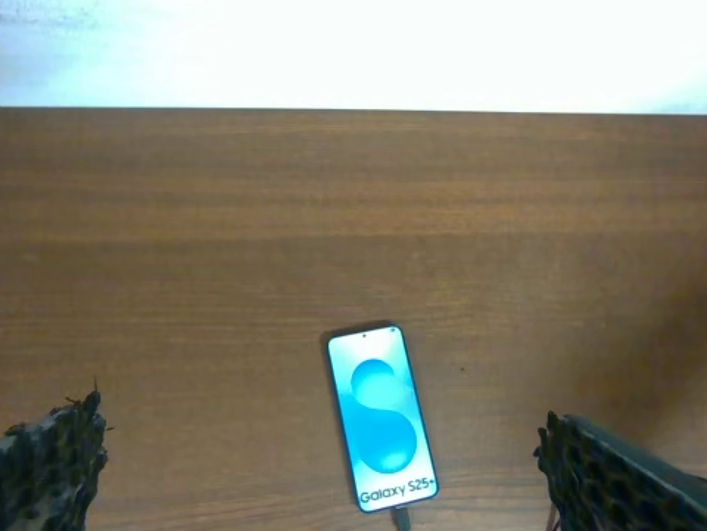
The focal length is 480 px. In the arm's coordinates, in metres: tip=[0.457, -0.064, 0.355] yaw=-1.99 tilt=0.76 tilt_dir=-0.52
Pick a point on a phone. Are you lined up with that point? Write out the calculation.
Phone: at (368, 359)
Going straight down, the gripper lands at: (291, 418)
Gap right in the image ≈ 0.072 m
Gap up in the image ≈ 0.055 m
Image right, in the arm's axes = (cos(yaw), sin(yaw)) = (cos(-1.99), sin(-1.99)) = (-0.407, -0.913)
Image up, in the arm's axes = (-sin(yaw), cos(yaw)) = (0.913, -0.407)
Move = gap right * image right + gap up * image up = 0.072 * (-0.407, -0.913) + 0.055 * (0.913, -0.407) = (0.021, -0.088) m
New position = tip + move = (0.457, -0.064) + (0.021, -0.088) = (0.478, -0.152) m
Distance to move = sqrt(0.021^2 + (-0.088)^2) = 0.090 m
Lined up (within 0.02 m)? 0.090 >= 0.02, so no
